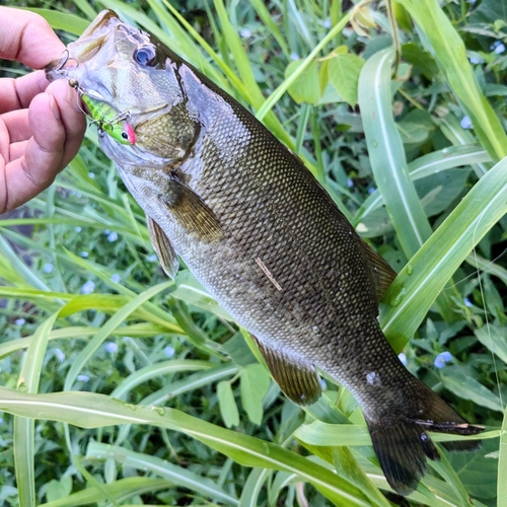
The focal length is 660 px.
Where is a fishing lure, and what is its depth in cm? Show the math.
Pixel: (105, 116)
Edge pixels: (69, 80), (134, 143)
Apparent size = √((134 - 69)² + (143 - 80)²) = 91 px
Real size ≈ 5.1 cm
Depth = focal length · real size / apparent size = 660 · 5.1 / 91 = 37.0 cm
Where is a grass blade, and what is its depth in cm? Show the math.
Pixel: (389, 153)
Edge pixels: (369, 58), (412, 255)
Apparent size = √((412 - 369)² + (255 - 58)²) = 202 px
Real size ≈ 14.3 cm
Depth = focal length · real size / apparent size = 660 · 14.3 / 202 = 46.7 cm
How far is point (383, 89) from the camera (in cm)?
47.9
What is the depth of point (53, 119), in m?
0.40
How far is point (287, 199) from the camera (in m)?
0.39
